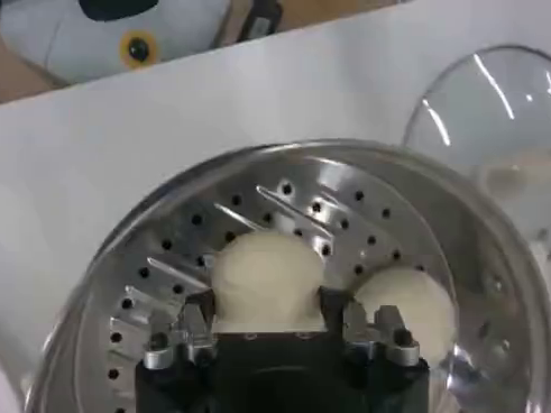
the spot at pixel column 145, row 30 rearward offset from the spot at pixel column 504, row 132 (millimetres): 293
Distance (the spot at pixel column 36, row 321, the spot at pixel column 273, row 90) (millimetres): 338
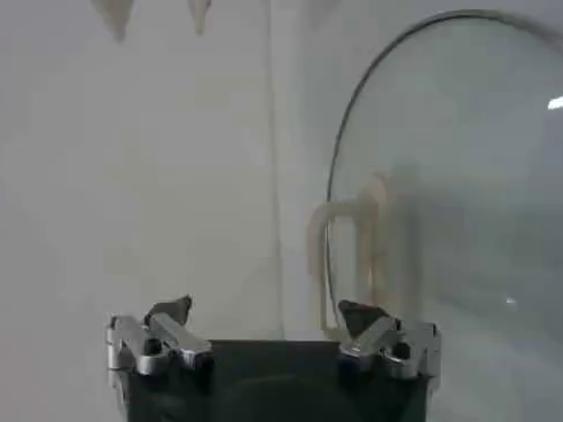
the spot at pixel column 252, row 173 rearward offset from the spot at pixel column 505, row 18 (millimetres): 438
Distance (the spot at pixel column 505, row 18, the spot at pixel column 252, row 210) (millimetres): 475
